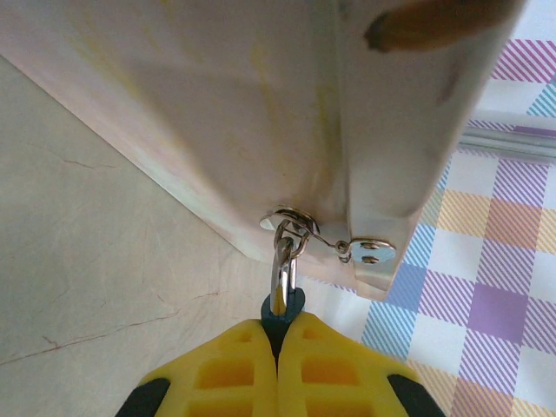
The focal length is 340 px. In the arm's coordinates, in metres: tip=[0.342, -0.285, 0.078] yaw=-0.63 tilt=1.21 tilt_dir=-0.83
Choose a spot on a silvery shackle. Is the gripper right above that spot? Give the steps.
Silvery shackle: at (285, 261)
Where the gripper would land: (107, 280)
Offset right in the picture ≈ 0.010 m
Offset up in the picture ≈ 0.020 m
Picture right, in the arm's axes = (cos(yaw), sin(yaw)) = (cos(-0.63), sin(-0.63)) = (0.808, -0.589)
Picture up, in the arm's axes = (-sin(yaw), cos(yaw)) = (0.589, 0.808)
Move = offset right × picture right + offset up × picture up = 0.010 × (0.808, -0.589) + 0.020 × (0.589, 0.808) = (0.020, 0.010) m
Target = tip + move = (0.342, -0.285) + (0.020, 0.010) = (0.362, -0.275) m
Distance to move = √(0.020² + 0.010²) = 0.022 m
Lined up (within 0.02 m)? 0.022 ≥ 0.02, so no
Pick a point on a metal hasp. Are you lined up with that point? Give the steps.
Metal hasp: at (292, 222)
Where the gripper would land: (107, 280)
Offset right in the picture ≈ 0.020 m
Offset up in the picture ≈ 0.025 m
Picture right, in the arm's axes = (cos(yaw), sin(yaw)) = (cos(-0.63), sin(-0.63)) = (0.808, -0.589)
Picture up, in the arm's axes = (-sin(yaw), cos(yaw)) = (0.589, 0.808)
Move = offset right × picture right + offset up × picture up = 0.020 × (0.808, -0.589) + 0.025 × (0.589, 0.808) = (0.031, 0.008) m
Target = tip + move = (0.342, -0.285) + (0.031, 0.008) = (0.373, -0.277) m
Distance to move = √(0.031² + 0.008²) = 0.032 m
Lined up (within 0.02 m)? 0.032 ≥ 0.02, so no
